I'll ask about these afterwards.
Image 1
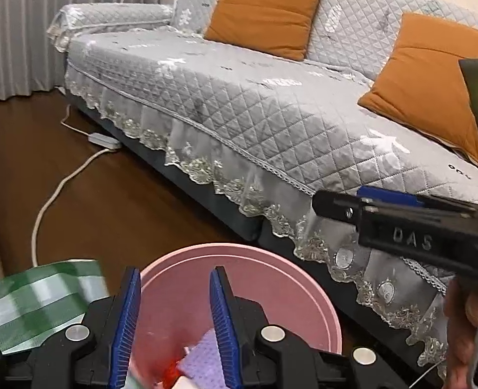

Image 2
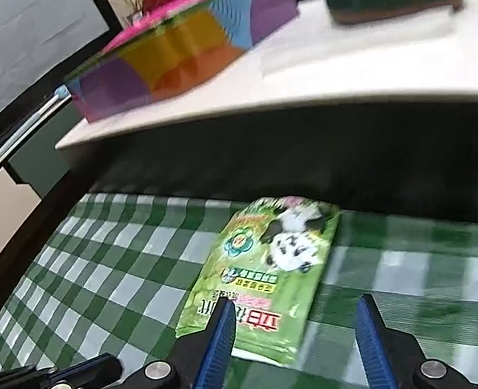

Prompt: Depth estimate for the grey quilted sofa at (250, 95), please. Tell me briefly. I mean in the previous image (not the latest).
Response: It's 61.0 centimetres away.

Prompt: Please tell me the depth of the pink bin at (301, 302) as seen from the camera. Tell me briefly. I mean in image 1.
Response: 38.7 centimetres, roughly.

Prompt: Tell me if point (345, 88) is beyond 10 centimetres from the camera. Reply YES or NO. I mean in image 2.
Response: YES

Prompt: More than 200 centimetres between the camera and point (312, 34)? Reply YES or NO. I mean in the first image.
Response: NO

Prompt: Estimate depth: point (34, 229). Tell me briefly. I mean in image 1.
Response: 70.0 centimetres, roughly.

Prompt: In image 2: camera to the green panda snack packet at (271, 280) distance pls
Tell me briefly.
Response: 21.9 centimetres from the camera.

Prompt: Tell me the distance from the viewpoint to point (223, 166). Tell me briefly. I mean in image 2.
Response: Its depth is about 28.2 centimetres.

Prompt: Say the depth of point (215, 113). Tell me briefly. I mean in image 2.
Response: Roughly 24.2 centimetres.

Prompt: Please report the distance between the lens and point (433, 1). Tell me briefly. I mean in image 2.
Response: Somewhere near 22.4 centimetres.

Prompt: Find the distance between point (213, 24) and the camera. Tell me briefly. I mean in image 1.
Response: 126.0 centimetres or so.

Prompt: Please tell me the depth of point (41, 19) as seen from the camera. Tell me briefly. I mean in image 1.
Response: Close to 143.6 centimetres.

